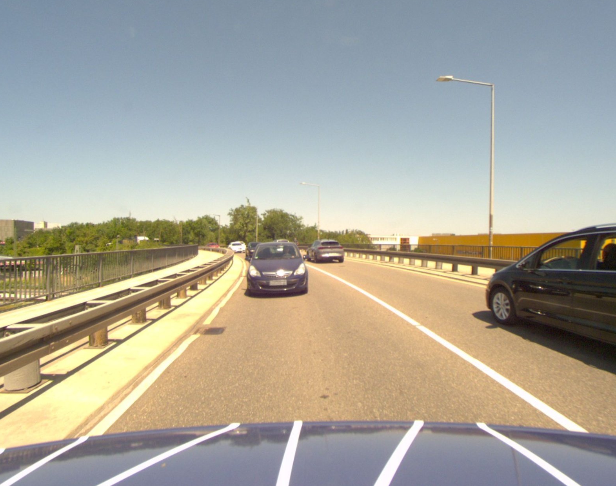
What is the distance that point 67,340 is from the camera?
352cm

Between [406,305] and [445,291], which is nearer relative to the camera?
[406,305]

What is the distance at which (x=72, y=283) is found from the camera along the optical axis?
8681mm

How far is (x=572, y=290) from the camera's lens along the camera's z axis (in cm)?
447

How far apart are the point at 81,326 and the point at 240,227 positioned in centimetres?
7528

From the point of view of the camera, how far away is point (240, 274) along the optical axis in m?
16.6

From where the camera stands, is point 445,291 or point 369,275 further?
point 369,275

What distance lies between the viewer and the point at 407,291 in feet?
35.0

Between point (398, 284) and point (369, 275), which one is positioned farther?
point (369, 275)

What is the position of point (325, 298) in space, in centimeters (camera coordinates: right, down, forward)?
(50, 157, 1010)

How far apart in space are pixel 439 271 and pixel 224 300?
31.7 feet

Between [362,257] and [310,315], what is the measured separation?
69.7ft

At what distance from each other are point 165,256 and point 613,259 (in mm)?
16177

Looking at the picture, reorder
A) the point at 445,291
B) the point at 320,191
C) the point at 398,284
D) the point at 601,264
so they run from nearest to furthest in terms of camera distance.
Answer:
the point at 601,264, the point at 445,291, the point at 398,284, the point at 320,191

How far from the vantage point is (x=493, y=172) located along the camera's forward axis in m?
16.6

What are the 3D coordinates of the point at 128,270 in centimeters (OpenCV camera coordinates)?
(-616, 94, 1207)

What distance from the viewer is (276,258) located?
1239 centimetres

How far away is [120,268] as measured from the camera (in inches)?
449

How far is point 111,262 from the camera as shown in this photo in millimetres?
10731

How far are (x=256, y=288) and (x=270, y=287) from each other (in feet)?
1.21

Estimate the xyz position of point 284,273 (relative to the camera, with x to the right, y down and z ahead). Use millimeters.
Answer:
(-609, 795, 9224)

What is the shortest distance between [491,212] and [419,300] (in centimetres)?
953

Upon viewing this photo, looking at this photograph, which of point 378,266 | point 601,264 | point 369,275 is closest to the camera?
point 601,264
